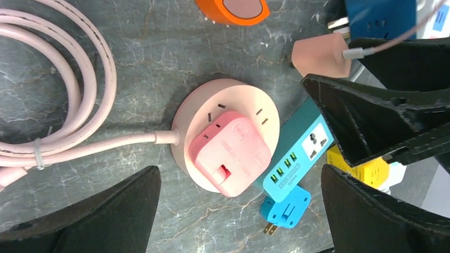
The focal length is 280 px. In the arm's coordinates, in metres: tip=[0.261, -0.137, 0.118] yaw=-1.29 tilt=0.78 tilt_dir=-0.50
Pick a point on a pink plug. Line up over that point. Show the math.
Pink plug: pixel (229, 153)
Spot straight below the gripper: (165, 121)
Gap right in the picture ≈ 0.033 m
Gap up in the picture ≈ -0.021 m
Picture right, in the arm's axes = (cos(yaw), sin(yaw)) = (cos(-1.29), sin(-1.29)) = (0.277, -0.961)
Picture up, in the arm's axes = (-sin(yaw), cos(yaw)) = (0.961, 0.277)
Move = gap right · picture right + gap up · picture up = 0.033 · (0.277, -0.961) + (-0.021) · (0.961, 0.277) = (-0.011, -0.038) m
Goal = tip + move = (0.261, -0.137) + (-0.011, -0.038) = (0.250, -0.175) m
Distance to move = √((-0.011)² + (-0.038)²) = 0.040 m
Already lined up (within 0.02 m)? 0.040 ≥ 0.02, so no
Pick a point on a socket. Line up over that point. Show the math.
Socket: pixel (225, 94)
Spot straight below the gripper: (165, 121)
Gap right in the picture ≈ 0.042 m
Gap up in the picture ≈ 0.022 m
Picture right, in the arm's axes = (cos(yaw), sin(yaw)) = (cos(-1.29), sin(-1.29)) = (0.277, -0.961)
Picture up, in the arm's axes = (-sin(yaw), cos(yaw)) = (0.961, 0.277)
Move = gap right · picture right + gap up · picture up = 0.042 · (0.277, -0.961) + 0.022 · (0.961, 0.277) = (0.033, -0.034) m
Goal = tip + move = (0.261, -0.137) + (0.033, -0.034) = (0.294, -0.171) m
Distance to move = √(0.033² + (-0.034)²) = 0.047 m
Already lined up (within 0.02 m)? 0.047 ≥ 0.02, so no
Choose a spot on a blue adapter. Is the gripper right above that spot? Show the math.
Blue adapter: pixel (306, 138)
Spot straight below the gripper: (165, 121)
Gap right in the picture ≈ 0.141 m
Gap up in the picture ≈ -0.039 m
Picture right, in the arm's axes = (cos(yaw), sin(yaw)) = (cos(-1.29), sin(-1.29)) = (0.277, -0.961)
Picture up, in the arm's axes = (-sin(yaw), cos(yaw)) = (0.961, 0.277)
Move = gap right · picture right + gap up · picture up = 0.141 · (0.277, -0.961) + (-0.039) · (0.961, 0.277) = (0.002, -0.146) m
Goal = tip + move = (0.261, -0.137) + (0.002, -0.146) = (0.263, -0.283) m
Distance to move = √(0.002² + (-0.146)²) = 0.146 m
Lined up (within 0.02 m)? 0.146 ≥ 0.02, so no
